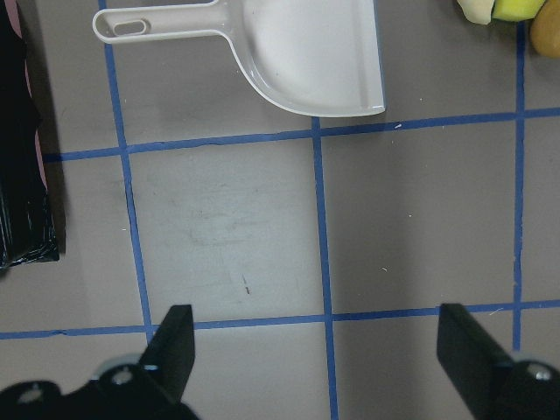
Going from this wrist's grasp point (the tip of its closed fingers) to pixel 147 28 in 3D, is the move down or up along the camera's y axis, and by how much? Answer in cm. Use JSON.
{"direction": "up", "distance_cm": 21.8}

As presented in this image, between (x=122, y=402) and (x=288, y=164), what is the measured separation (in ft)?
1.397

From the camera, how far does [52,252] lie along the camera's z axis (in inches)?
20.12

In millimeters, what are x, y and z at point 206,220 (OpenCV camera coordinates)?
(-102, 14, 515)

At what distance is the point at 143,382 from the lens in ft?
0.307

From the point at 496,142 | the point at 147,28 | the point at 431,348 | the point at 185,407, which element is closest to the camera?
the point at 185,407

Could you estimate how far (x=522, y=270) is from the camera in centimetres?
50.8

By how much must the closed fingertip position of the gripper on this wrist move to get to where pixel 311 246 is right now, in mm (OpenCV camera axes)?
(20, 8, 355)

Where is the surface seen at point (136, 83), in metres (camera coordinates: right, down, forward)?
(-0.182, -0.151, 0.491)

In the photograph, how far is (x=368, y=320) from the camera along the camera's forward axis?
1.731 ft

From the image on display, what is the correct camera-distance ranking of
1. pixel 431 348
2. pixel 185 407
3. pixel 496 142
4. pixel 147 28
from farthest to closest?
pixel 431 348, pixel 496 142, pixel 147 28, pixel 185 407

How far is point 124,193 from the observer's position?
0.515 meters

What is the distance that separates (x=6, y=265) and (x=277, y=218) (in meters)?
0.301

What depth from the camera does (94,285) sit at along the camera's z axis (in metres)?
0.537

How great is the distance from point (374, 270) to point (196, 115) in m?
0.292

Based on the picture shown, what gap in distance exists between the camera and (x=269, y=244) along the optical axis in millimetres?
517

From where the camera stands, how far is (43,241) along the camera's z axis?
489 mm

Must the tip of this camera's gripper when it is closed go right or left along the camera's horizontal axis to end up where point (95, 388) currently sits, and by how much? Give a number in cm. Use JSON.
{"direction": "left", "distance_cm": 5.5}

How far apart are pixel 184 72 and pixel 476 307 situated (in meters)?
0.465

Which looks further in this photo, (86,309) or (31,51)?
(86,309)

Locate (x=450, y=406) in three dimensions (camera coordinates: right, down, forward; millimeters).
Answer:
(217, 263, 543)

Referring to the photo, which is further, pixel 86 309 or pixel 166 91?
pixel 86 309

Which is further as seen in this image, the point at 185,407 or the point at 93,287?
the point at 93,287

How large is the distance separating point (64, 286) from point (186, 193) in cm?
21.0

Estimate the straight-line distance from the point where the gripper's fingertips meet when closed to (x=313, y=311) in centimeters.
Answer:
38.2

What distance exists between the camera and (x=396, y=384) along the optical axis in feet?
1.774

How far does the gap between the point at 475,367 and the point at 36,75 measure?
0.562m
